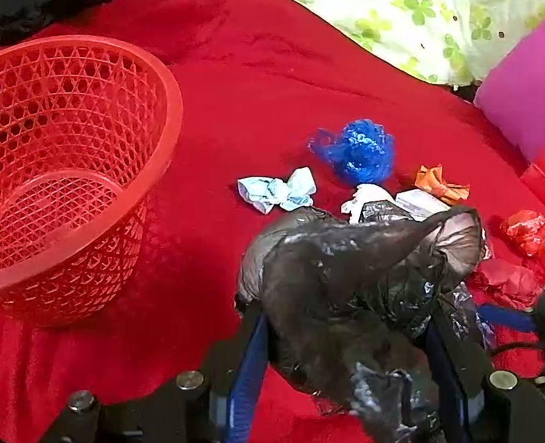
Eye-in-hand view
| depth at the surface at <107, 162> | 332 mm |
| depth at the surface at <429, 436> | 80 mm |
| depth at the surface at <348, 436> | 233 mm |
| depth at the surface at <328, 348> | 98 mm |
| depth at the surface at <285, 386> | 264 mm |
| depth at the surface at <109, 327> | 266 mm |
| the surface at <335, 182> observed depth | 432 mm |
